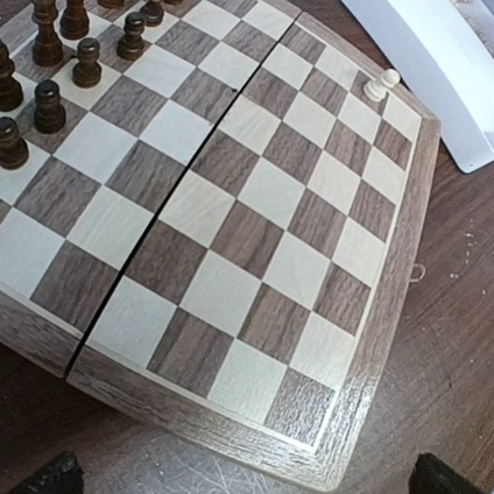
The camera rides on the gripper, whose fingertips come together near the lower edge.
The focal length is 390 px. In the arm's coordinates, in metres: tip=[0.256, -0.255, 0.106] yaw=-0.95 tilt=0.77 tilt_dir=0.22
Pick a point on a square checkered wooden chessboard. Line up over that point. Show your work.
Square checkered wooden chessboard: pixel (239, 307)
Going straight down, the gripper lands at: (189, 443)
Error right in the picture ≈ 0.022 m
Error up in the picture ≈ 0.062 m
Picture right, in the arm's axes = (cos(yaw), sin(yaw)) = (cos(-0.95), sin(-0.95)) = (0.582, -0.813)
Picture up, in the arm's axes = (-sin(yaw), cos(yaw)) = (0.813, 0.582)
Move = error right · picture right + error up · picture up = 0.022 · (0.582, -0.813) + 0.062 · (0.813, 0.582) = (0.063, 0.018) m
Goal = tip + move = (0.256, -0.255) + (0.063, 0.018) = (0.319, -0.237) m
Length of the move = √(0.063² + 0.018²) = 0.066 m
Lined up to begin with (within 0.02 m)? 0.066 ≥ 0.02, so no
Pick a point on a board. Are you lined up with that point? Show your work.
Board: pixel (198, 252)
Going straight down, the gripper lands at: (189, 443)
Error right in the picture ≈ 0.002 m
Error up in the picture ≈ 0.085 m
Picture right, in the arm's axes = (cos(yaw), sin(yaw)) = (cos(-0.95), sin(-0.95)) = (0.582, -0.813)
Picture up, in the arm's axes = (-sin(yaw), cos(yaw)) = (0.813, 0.582)
Move = error right · picture right + error up · picture up = 0.002 · (0.582, -0.813) + 0.085 · (0.813, 0.582) = (0.070, 0.048) m
Goal = tip + move = (0.256, -0.255) + (0.070, 0.048) = (0.326, -0.207) m
Length of the move = √(0.070² + 0.048²) = 0.085 m
Lined up (within 0.02 m)? 0.085 ≥ 0.02, so no
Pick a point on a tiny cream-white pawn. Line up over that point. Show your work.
Tiny cream-white pawn: pixel (376, 89)
Going straight down, the gripper lands at: (189, 443)
Error right in the picture ≈ 0.116 m
Error up in the picture ≈ 0.216 m
Picture right, in the arm's axes = (cos(yaw), sin(yaw)) = (cos(-0.95), sin(-0.95)) = (0.582, -0.813)
Picture up, in the arm's axes = (-sin(yaw), cos(yaw)) = (0.813, 0.582)
Move = error right · picture right + error up · picture up = 0.116 · (0.582, -0.813) + 0.216 · (0.813, 0.582) = (0.243, 0.031) m
Goal = tip + move = (0.256, -0.255) + (0.243, 0.031) = (0.499, -0.224) m
Length of the move = √(0.243² + 0.031²) = 0.245 m
Lined up to begin with (within 0.02 m)? 0.245 ≥ 0.02, so no
